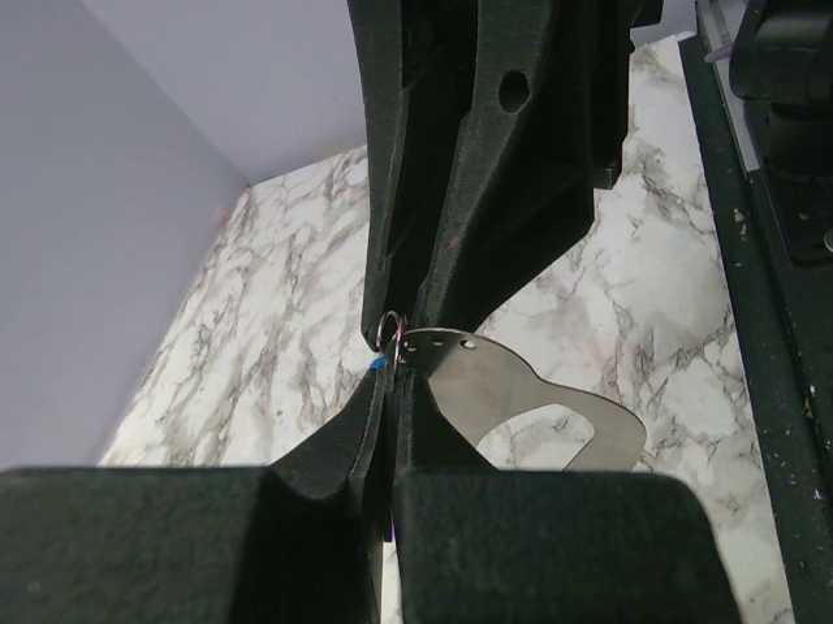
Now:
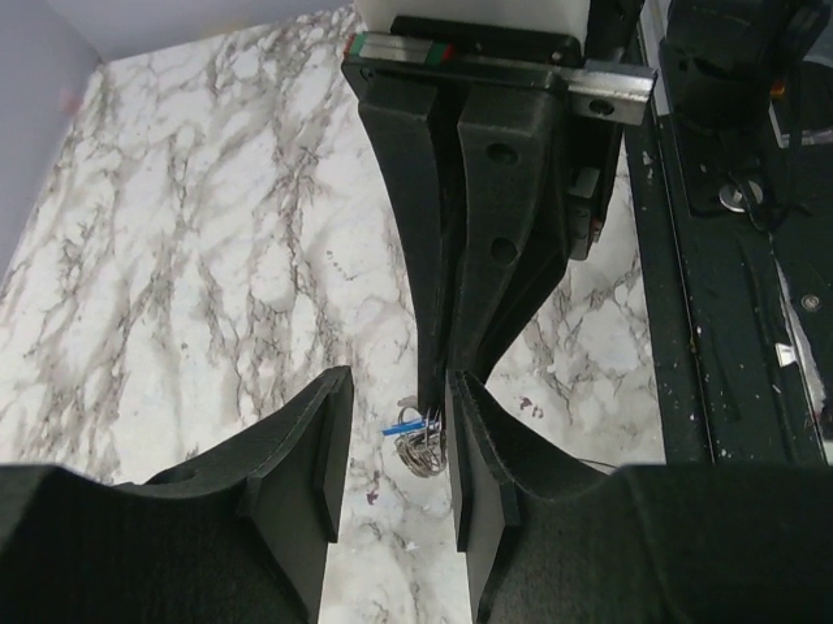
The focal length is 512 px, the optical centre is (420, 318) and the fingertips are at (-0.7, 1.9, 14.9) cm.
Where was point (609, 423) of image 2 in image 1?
[703, 495]
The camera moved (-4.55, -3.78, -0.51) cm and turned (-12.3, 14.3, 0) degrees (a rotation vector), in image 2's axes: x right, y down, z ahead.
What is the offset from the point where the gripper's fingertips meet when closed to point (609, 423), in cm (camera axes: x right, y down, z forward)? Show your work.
In image 1: (703, 495)
Lens distortion: small
Without the rotation = (703, 495) rotated by (12.3, -14.3, 0) degrees = (545, 368)
Parallax in x = 545 − 609 = -64 px
Pixels from centre = 545 − 420 = 125 px
Depth = (focal length × move right − pixels from centre × move ahead) / parallax = (512 × (-4.55) − 125 × (-0.51)) / (-64) = (-2329.6 − (-63.75)) / (-64) = -2265.85 / (-64) = 35.4 cm
Right of the camera = (x − centre x) × depth / focal length = (609 − 420) × 35.4 / 512 = 13.1 cm
Down from the camera = (y − centre y) × depth / focal length = (423 − 318) × 35.4 / 512 = 7.3 cm
From the fingertips = (right, down, depth) − fingertips = (13.1, 7.3, 35.4) − (-0.7, 1.9, 14.9) = (13.8, 5.4, 20.5) cm
Would closing now pinch that exact spot? no
